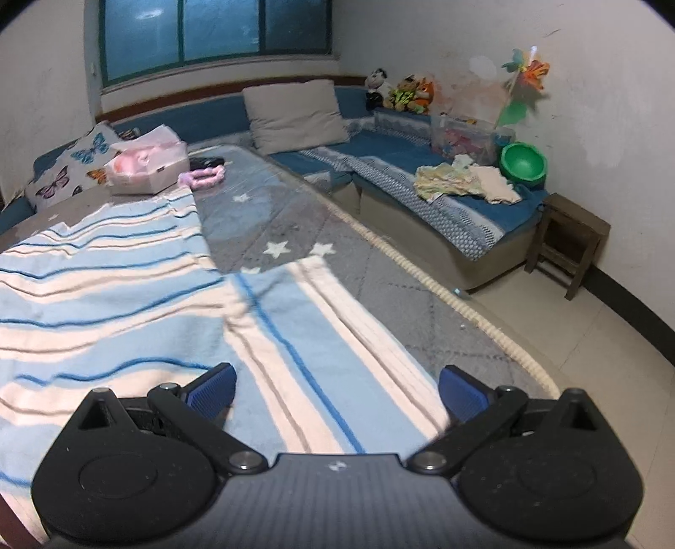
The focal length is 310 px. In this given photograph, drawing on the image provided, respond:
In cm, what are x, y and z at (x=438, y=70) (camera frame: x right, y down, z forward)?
(65.1, -142.6, 156.6)

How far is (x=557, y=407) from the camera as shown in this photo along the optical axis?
0.218 ft

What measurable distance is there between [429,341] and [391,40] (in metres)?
2.47

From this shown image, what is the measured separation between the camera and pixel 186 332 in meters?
0.15

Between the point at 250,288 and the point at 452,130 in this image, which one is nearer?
the point at 250,288

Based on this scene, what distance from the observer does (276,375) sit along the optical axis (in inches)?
5.67

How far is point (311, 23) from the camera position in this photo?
81.62 inches

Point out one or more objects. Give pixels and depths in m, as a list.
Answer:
- grey star-patterned bed cover (295,220): 0.297 m
- pink box (148,165): 0.346 m

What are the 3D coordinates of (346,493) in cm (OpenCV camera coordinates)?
(0.2, 3.5, 4.7)

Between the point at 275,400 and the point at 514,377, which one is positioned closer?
the point at 275,400

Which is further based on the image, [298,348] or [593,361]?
[593,361]

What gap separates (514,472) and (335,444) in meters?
0.08

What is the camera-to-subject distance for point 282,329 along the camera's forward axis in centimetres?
16.5

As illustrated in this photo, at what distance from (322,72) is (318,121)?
1079 mm

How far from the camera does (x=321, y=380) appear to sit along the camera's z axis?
0.462 feet

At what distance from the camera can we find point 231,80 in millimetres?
1964

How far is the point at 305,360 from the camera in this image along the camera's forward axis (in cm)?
14.9

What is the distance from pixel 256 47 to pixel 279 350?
289.7 cm
